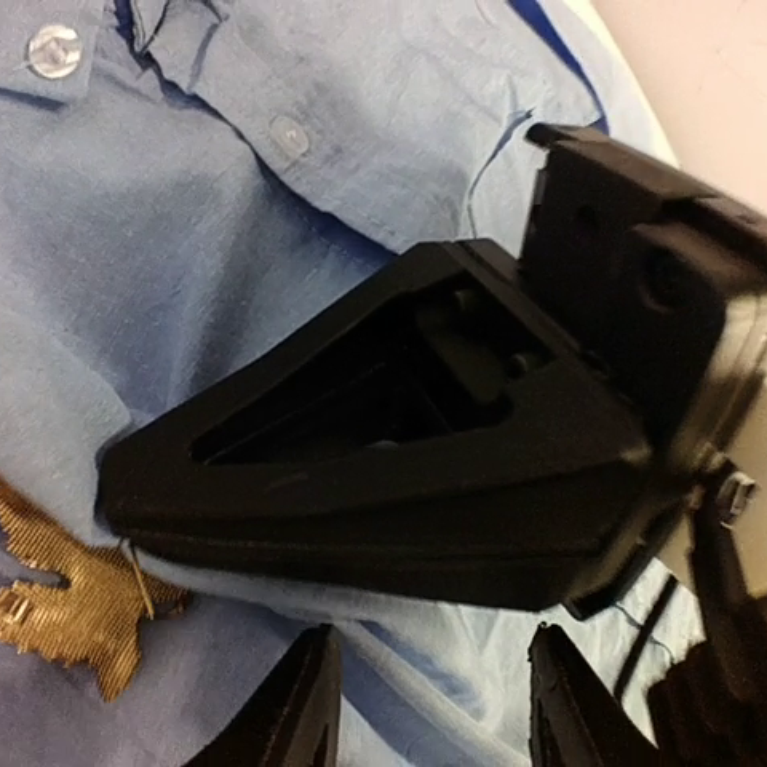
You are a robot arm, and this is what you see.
Question: Is the clothing left or right of the gripper, and by how much? No need to be exact.
Answer: left 6 centimetres

Question: Where does the clothing lie vertically with respect to the gripper's line of approach, according to the wrist camera? No need to be exact.
Answer: up 7 centimetres

Question: How much further along its pointing direction must the tool tip go to reach the level of the clothing? No need to be exact.
Answer: 5 centimetres

